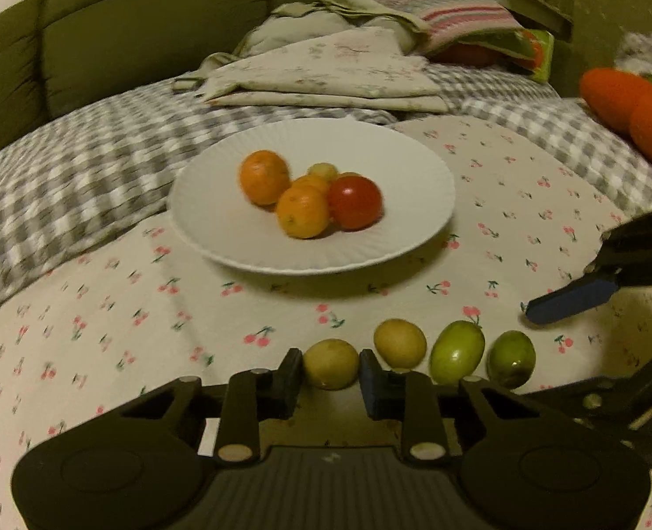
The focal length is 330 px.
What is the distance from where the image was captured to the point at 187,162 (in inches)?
10.68

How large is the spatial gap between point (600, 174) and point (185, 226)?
16.28 inches

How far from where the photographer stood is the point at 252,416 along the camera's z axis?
74 millimetres

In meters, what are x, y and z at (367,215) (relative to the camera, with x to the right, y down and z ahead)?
(0.027, -0.033, 0.215)

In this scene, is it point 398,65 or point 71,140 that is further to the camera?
point 398,65

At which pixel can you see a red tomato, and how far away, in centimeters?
[355, 202], 21.1 centimeters

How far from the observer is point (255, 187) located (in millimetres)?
234

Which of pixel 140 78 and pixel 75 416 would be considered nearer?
pixel 75 416

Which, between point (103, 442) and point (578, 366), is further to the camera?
point (578, 366)

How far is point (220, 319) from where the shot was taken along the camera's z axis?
0.189 metres

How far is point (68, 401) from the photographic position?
0.143m

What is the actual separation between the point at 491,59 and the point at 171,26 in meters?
0.717

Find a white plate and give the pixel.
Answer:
[405, 230]

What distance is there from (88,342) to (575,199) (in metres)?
0.438

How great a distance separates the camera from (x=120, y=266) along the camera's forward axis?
0.726ft

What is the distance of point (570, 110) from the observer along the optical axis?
340 millimetres

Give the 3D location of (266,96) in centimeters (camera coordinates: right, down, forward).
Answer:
(-6.4, -18.4, 31.8)

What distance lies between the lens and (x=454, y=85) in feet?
1.415

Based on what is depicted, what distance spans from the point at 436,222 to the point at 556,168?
0.221 m
